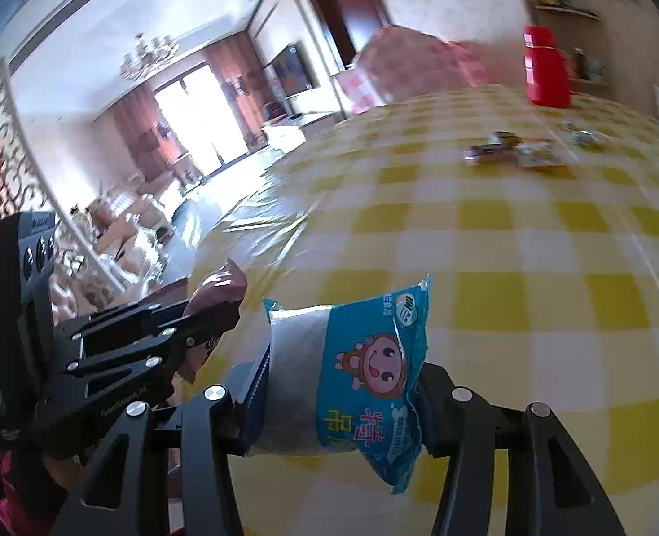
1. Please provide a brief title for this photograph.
Gripper Holding a Snack Packet
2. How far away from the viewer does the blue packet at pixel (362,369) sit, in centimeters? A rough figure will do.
roughly 9 cm
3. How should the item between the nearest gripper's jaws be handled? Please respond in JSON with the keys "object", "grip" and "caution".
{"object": "blue and silver packet with a cartoon face", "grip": "Hold it gently by both sides with light, even pressure.", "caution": "Avoid squeezing hard, as the wrapper could burst or the contents could be crushed."}
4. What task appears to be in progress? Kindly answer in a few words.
Picking up or placing small packaged items
